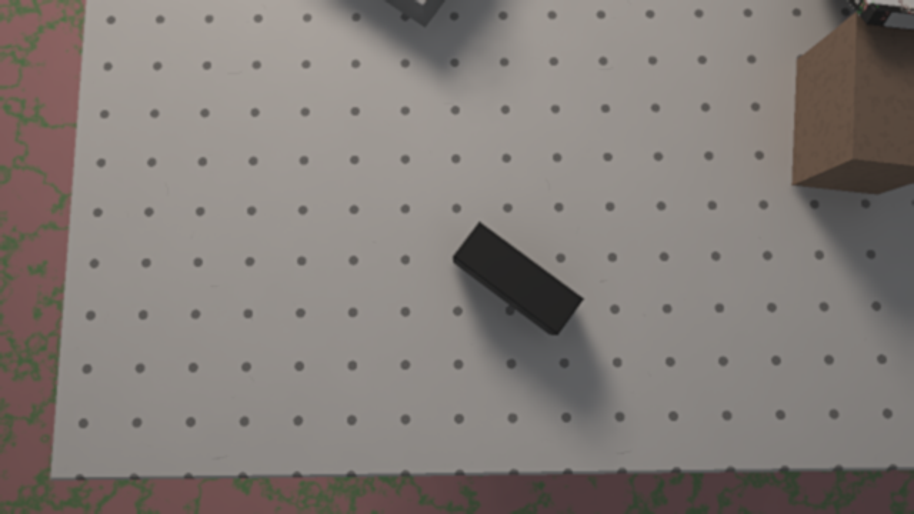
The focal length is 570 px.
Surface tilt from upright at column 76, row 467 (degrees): 90
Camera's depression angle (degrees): 83
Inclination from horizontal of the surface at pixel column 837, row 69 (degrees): 90
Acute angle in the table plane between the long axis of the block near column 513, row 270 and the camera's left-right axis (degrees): 37
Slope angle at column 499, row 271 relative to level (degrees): 0
